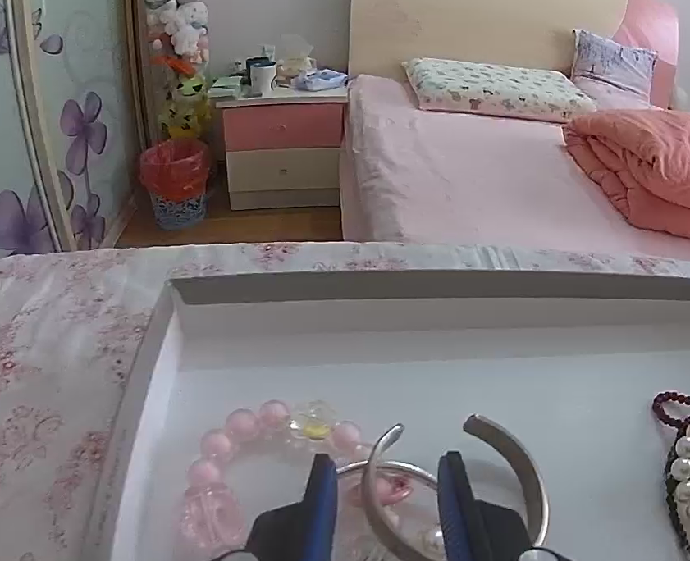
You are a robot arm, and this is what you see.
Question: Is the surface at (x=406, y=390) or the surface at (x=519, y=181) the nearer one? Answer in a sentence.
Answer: Weighing the surface at (x=406, y=390) against the surface at (x=519, y=181) for camera distance, the nearer is the surface at (x=406, y=390).

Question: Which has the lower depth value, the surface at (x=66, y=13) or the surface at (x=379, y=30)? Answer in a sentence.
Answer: Weighing the surface at (x=66, y=13) against the surface at (x=379, y=30) for camera distance, the nearer is the surface at (x=66, y=13).

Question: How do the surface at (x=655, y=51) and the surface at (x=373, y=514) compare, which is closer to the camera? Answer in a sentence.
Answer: Comparing how far the surface at (x=655, y=51) and the surface at (x=373, y=514) are from the camera, the nearer is the surface at (x=373, y=514).

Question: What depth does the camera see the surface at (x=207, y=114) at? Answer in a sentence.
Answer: The surface at (x=207, y=114) is at a depth of 1.83 m.

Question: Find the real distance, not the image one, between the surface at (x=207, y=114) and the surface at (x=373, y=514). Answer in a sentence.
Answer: distance from the surface at (x=207, y=114) to the surface at (x=373, y=514) is roughly 1.91 m

